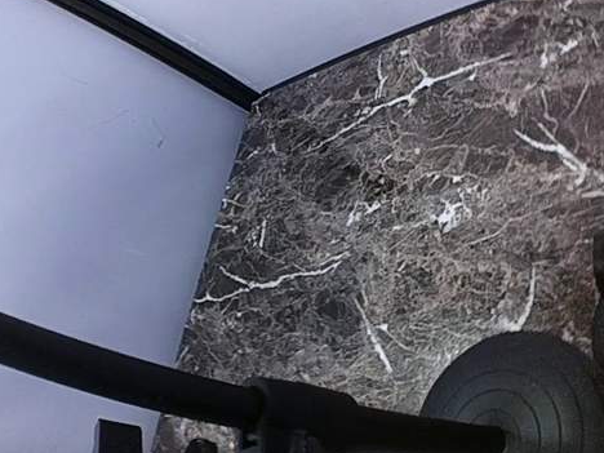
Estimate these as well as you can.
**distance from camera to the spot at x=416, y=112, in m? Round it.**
0.44m

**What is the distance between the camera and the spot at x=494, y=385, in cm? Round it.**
19cm

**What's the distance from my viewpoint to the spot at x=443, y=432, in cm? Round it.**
14cm

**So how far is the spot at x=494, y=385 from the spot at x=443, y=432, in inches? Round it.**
3in

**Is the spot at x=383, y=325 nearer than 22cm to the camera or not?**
No

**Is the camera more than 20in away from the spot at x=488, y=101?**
No

